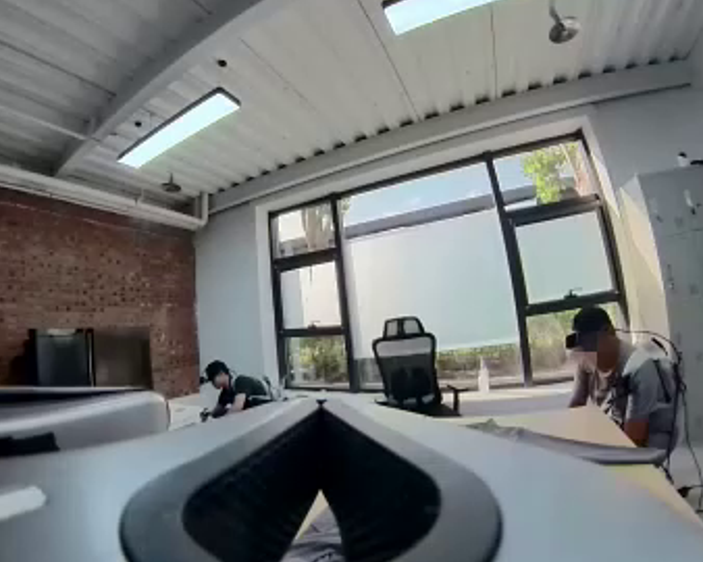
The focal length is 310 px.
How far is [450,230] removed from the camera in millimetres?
2872

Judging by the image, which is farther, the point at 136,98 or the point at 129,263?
the point at 129,263

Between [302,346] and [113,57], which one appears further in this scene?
[302,346]

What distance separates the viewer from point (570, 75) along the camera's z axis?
1980mm

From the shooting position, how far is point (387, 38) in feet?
5.272

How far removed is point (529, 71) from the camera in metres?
1.965

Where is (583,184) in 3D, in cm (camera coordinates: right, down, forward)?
(207.9, -80.9, 237.9)

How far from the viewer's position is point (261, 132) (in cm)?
242.8

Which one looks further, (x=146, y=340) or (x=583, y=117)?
(x=583, y=117)

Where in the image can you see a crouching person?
(225, 392)

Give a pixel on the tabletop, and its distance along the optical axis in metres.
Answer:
(562, 427), 0.925 metres

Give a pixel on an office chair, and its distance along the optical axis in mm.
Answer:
[410, 365], 2391 mm

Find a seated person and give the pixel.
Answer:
(620, 369)

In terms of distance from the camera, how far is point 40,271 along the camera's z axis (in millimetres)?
2054

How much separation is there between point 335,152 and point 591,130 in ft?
7.582

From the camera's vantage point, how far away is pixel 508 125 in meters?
2.347

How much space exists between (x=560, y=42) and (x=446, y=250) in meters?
1.933

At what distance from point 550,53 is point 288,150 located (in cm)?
239.1

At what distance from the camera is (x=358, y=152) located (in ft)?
9.159

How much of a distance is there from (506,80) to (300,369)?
3.445 m

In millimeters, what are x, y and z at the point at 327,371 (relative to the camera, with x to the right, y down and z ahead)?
(-250, 980, 3334)
